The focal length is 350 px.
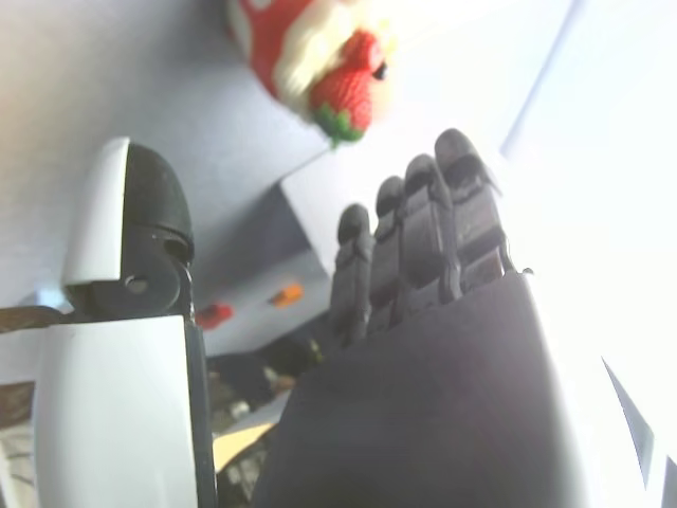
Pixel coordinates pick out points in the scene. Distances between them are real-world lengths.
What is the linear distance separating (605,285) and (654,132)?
8.81 inches

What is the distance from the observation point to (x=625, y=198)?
348mm

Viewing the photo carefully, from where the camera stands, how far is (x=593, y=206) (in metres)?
0.388

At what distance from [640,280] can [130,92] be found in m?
0.500

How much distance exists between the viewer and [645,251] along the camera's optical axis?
1.219 feet

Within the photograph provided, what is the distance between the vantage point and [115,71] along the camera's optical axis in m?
0.136

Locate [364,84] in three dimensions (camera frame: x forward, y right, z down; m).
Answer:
(0.128, 0.001, -0.068)

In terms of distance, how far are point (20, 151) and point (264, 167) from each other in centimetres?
12.5

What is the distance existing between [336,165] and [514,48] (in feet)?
0.544

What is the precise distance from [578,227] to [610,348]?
0.678 feet

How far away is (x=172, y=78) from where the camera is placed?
15.1 cm

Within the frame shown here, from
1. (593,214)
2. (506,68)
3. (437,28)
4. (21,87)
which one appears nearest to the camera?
(21,87)

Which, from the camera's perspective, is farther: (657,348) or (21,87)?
(657,348)

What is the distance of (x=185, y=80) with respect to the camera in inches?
6.11

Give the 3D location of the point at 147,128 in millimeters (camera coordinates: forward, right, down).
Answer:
(167, -103, -68)

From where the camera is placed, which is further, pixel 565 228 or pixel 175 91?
pixel 565 228

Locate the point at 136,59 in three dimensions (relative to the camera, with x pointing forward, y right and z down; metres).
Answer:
(0.137, -0.090, -0.084)

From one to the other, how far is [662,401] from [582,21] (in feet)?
1.580

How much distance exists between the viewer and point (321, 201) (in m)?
0.251

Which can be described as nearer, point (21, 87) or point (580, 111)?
point (21, 87)

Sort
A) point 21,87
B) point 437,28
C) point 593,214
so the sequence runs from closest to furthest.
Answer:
1. point 21,87
2. point 437,28
3. point 593,214

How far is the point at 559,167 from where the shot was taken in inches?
15.45

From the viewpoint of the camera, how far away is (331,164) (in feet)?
0.838
